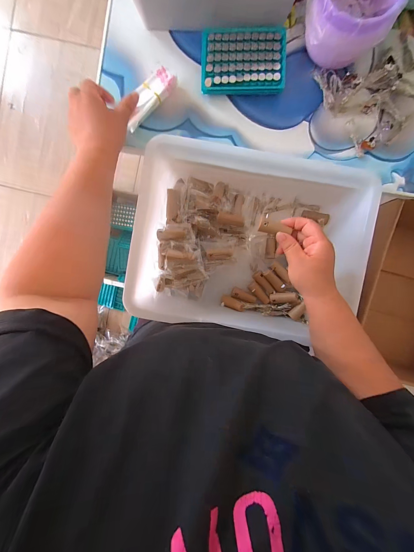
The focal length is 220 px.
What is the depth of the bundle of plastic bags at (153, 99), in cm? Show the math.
Edge pixels: (175, 78), (127, 129)
True size ≈ 11.3 cm
Size in the image = √((175 - 127)² + (129 - 78)²) = 70 px
Depth = focal length × true size / size in the image = 220 × 11.3 / 70 = 35.5 cm
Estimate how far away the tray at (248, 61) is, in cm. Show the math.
Edge pixels: (201, 59), (286, 59)
True size ≈ 13.5 cm
Size in the image = 286 - 201 = 85 px
Depth = focal length × true size / size in the image = 220 × 13.5 / 85 = 34.9 cm
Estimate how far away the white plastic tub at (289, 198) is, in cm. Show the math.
Edge pixels: (133, 220), (368, 258)
True size ≈ 42.9 cm
Size in the image = √((368 - 133)² + (258 - 220)²) = 238 px
Depth = focal length × true size / size in the image = 220 × 42.9 / 238 = 39.7 cm
